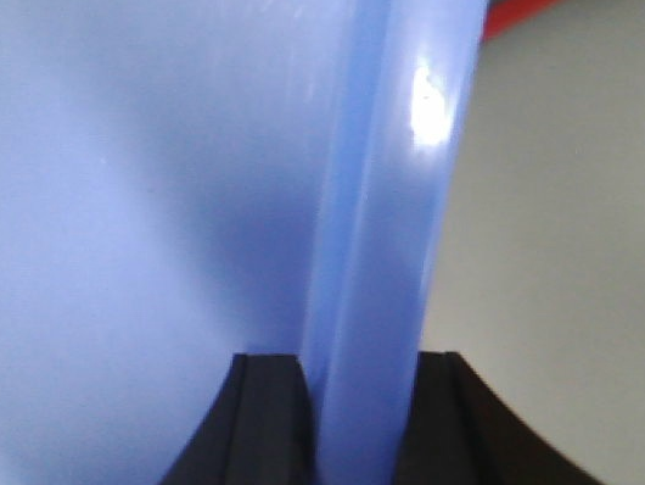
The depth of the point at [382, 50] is 11 centimetres.
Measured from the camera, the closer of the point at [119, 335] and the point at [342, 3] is the point at [342, 3].
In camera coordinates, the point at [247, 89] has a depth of 13 centimetres.
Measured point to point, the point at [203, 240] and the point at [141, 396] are 4 centimetres apart.
